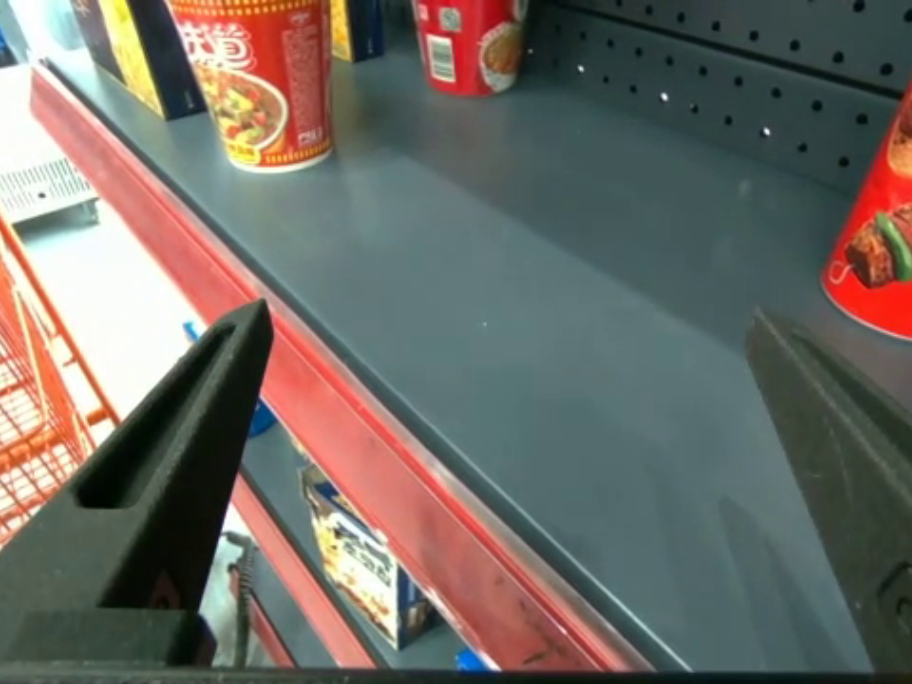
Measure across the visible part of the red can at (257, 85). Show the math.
Real size ≈ 6.9 cm
Opposite edges: (201, 86), (329, 84)
Size in the image = sqrt((329 - 201)^2 + (86 - 84)^2) = 128 px
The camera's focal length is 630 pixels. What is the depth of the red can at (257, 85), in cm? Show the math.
Distance from the camera = focal length * real size / size in the image = 630 * 6.9 / 128 = 34.0 cm
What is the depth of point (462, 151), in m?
0.406
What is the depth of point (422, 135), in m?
0.422
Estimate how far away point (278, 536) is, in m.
0.669
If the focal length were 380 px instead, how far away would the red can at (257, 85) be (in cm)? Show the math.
Distance from the camera = focal length * real size / size in the image = 380 * 6.9 / 128 = 20.5 cm
